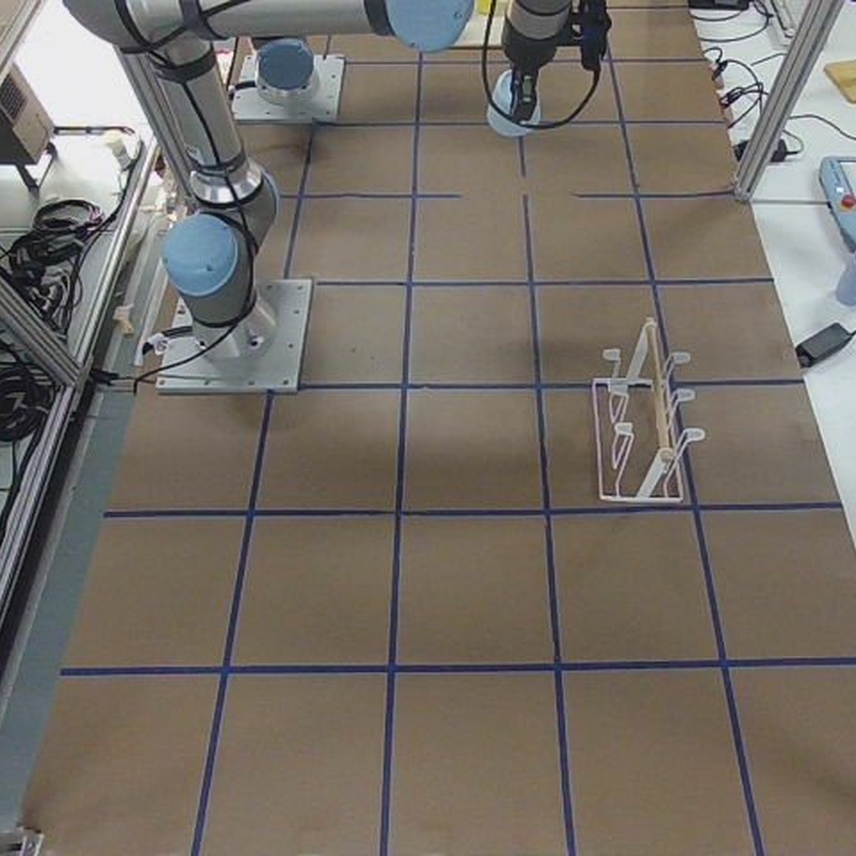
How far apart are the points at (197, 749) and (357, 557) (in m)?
0.33
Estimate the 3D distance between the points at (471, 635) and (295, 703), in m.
0.27
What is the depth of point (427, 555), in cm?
103.1
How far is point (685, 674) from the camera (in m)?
0.94
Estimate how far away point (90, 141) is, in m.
2.50
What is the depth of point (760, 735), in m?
0.90
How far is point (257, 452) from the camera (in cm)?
112.0
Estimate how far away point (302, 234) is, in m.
1.36
